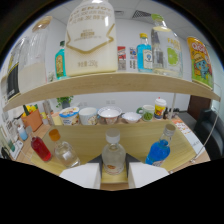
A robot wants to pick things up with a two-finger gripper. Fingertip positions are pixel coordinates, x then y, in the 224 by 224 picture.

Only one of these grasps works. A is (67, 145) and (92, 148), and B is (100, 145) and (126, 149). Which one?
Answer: B

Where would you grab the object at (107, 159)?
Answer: [[96, 150], [131, 146]]

